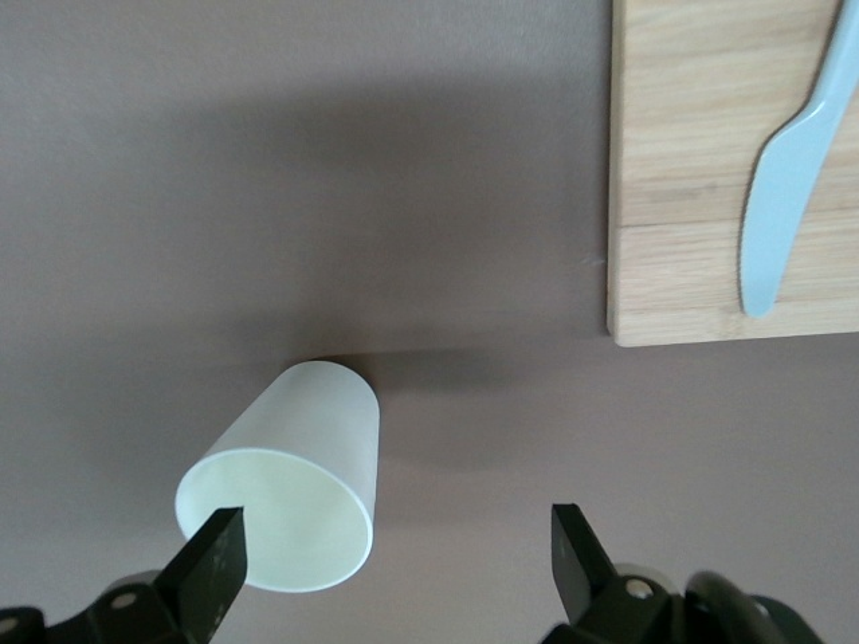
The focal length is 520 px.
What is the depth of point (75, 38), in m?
0.199
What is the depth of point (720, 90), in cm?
18.3
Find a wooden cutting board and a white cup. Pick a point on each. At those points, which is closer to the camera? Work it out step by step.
Wooden cutting board: pixel (712, 74), depth ≈ 18.1 cm
White cup: pixel (312, 408), depth ≈ 21.3 cm
Comparison: 18.1 < 21.3
Closer: wooden cutting board
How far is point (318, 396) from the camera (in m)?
0.224
